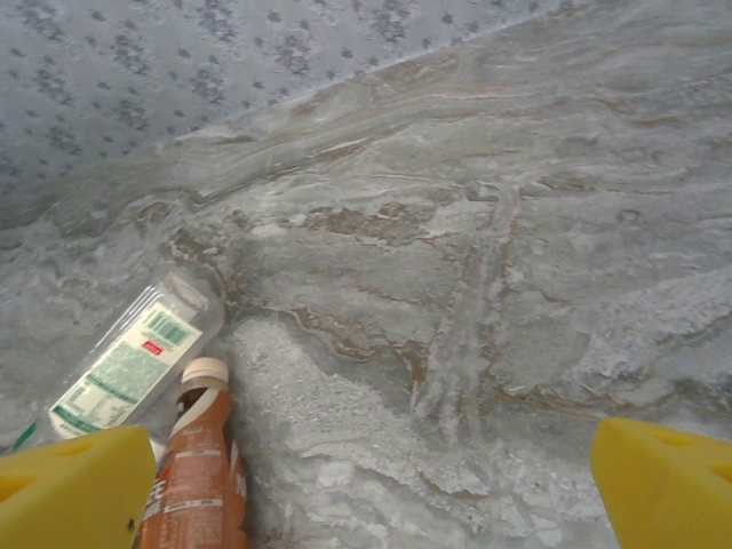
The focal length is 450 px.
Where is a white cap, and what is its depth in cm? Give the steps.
Location: (207, 366)
Endpoints: (184, 370), (227, 370)
Size in the image = 227 - 184 = 43 px
Real size ≈ 3.0 cm
Depth = focal length × real size / size in the image = 450 × 3.0 / 43 = 31.4 cm
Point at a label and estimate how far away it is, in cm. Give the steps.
Location: (130, 368)
Endpoints: (101, 355), (144, 396)
Size in the image = √((144 - 101)² + (396 - 355)²) = 59 px
Real size ≈ 4.2 cm
Depth = focal length × real size / size in the image = 450 × 4.2 / 59 = 32.0 cm
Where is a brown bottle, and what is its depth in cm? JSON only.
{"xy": [197, 503], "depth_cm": 24.1}
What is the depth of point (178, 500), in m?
0.243
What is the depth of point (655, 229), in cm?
29.2
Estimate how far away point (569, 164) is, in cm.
34.3
